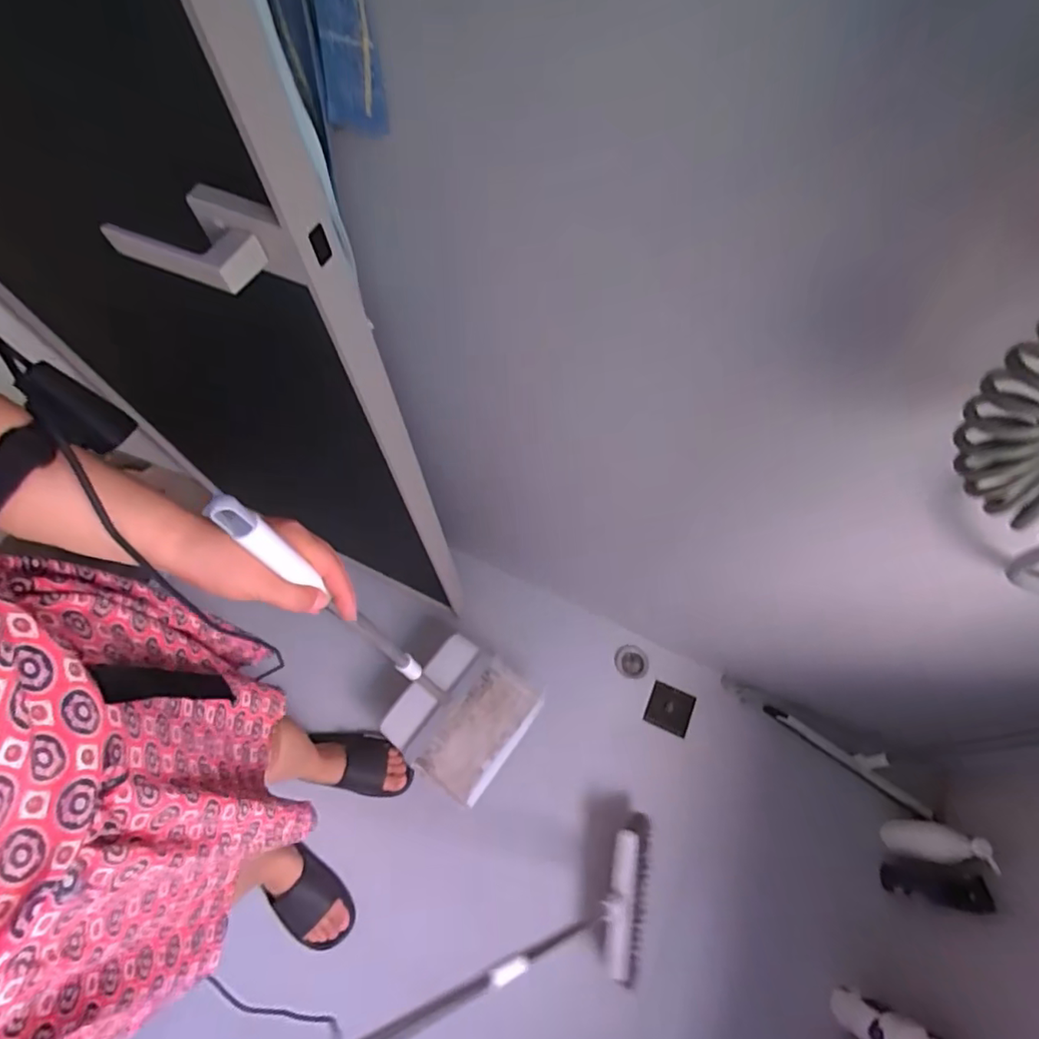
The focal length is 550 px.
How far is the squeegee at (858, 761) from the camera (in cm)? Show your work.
Edges: (764, 704), (935, 819)
Real span ≈ 43.0 cm
Span in the image = √((935 − 764)² + (819 − 704)²) = 206 px
Depth = focal length × real span / span in the image = 550 × 43.0 / 206 = 114.8 cm
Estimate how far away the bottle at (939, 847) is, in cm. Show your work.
Edges: (879, 831), (993, 854)
Real span ≈ 21.5 cm
Span in the image = √((993 − 879)² + (854 − 831)²) = 116 px
Depth = focal length × real span / span in the image = 550 × 21.5 / 116 = 101.9 cm
